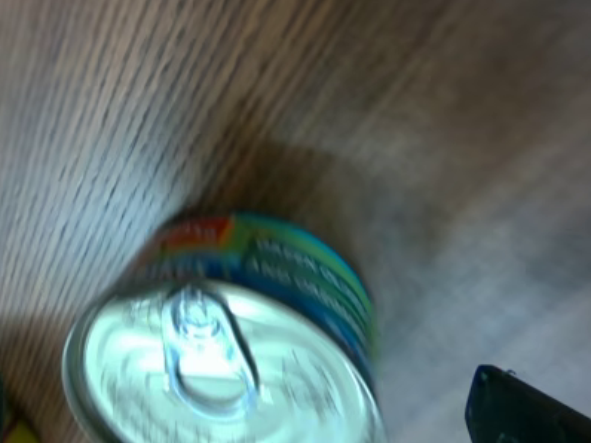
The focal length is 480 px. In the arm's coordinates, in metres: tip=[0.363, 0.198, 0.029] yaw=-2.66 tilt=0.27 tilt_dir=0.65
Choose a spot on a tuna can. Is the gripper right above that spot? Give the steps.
Tuna can: pixel (219, 369)
Where the gripper would land: (245, 358)
Error right in the picture ≈ -0.005 m
Error up in the picture ≈ -0.004 m
Picture right, in the arm's axes = (cos(yaw), sin(yaw)) = (cos(-2.66), sin(-2.66)) = (-0.886, -0.463)
Picture up, in the arm's axes = (-sin(yaw), cos(yaw)) = (0.463, -0.886)
Move = error right × picture right + error up × picture up = -0.005 × (-0.886, -0.463) + (-0.004) × (0.463, -0.886) = (0.003, 0.006) m
New position = tip + move = (0.363, 0.198) + (0.003, 0.006) = (0.366, 0.204) m
Length of the move = √(0.003² + 0.006²) = 0.007 m
Lined up (within 0.02 m)? 0.007 < 0.02, so yes
